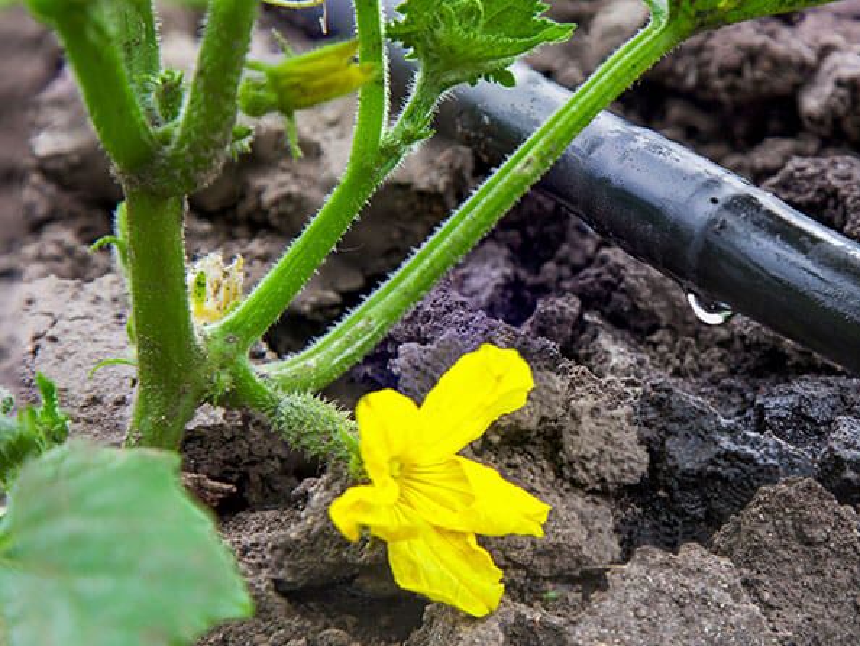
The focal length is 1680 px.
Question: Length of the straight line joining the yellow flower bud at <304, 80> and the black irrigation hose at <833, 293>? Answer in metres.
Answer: Approx. 0.118 meters.

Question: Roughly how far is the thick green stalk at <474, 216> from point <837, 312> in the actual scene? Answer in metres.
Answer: Approx. 0.076 meters.

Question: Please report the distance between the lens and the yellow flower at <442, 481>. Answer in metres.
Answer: Approx. 0.263 meters.

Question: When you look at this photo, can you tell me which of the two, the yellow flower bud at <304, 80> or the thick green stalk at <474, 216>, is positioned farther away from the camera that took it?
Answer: The thick green stalk.

